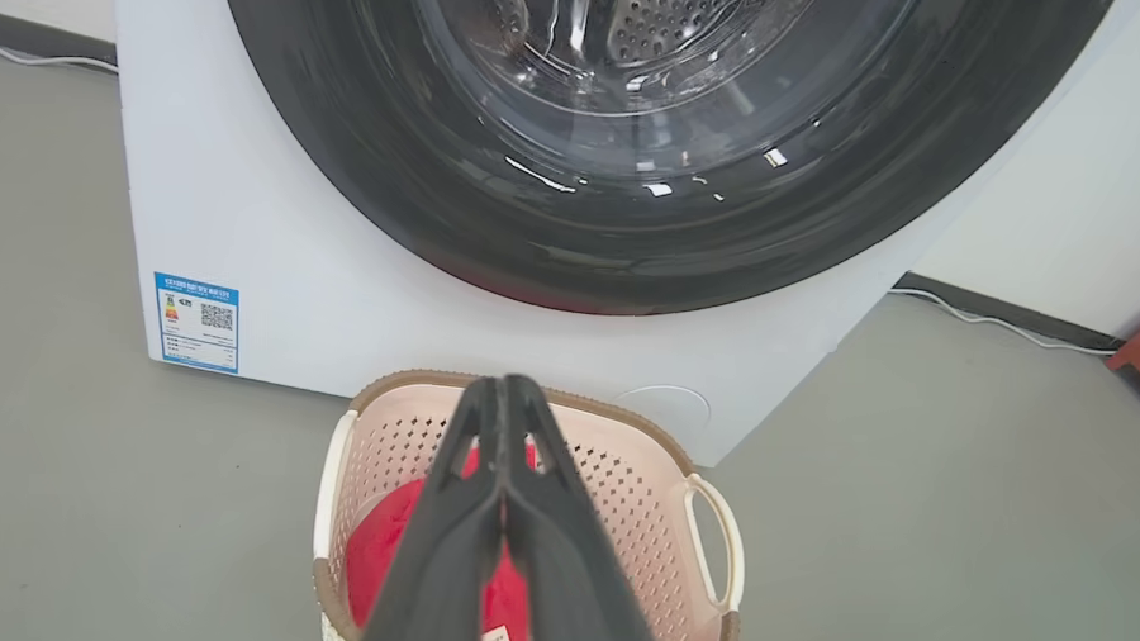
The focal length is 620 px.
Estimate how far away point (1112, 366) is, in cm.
126.8
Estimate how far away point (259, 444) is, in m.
0.577
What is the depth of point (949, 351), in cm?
110.1
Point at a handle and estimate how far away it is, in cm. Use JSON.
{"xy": [707, 490], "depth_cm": 48.1}
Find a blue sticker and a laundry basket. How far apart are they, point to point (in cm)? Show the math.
Blue sticker: at (194, 304), depth ≈ 54.0 cm
Laundry basket: at (633, 465), depth ≈ 54.6 cm
Difference in the image plane ≈ 41.3 cm
Depth difference = 54.6 − 54.0 = 0.6 cm
Straight-line distance = √(difference in the image plane² + depth difference²) = √(41.3² + 0.6²) = 41.3 cm
